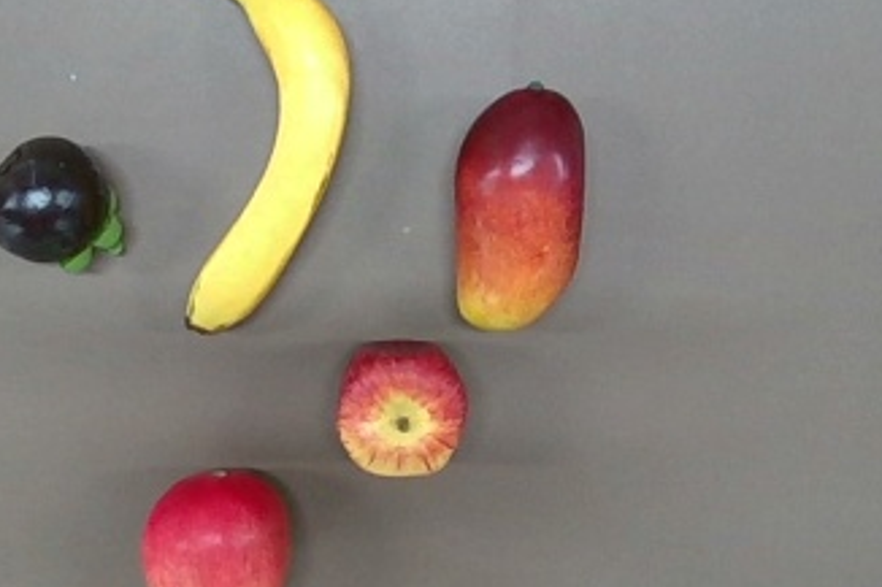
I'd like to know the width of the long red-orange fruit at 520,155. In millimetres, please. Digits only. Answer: 60
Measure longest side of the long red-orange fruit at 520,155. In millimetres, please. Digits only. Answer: 115
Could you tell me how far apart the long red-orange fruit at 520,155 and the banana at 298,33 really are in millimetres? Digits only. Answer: 122
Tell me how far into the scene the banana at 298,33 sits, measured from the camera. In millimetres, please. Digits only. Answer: 508
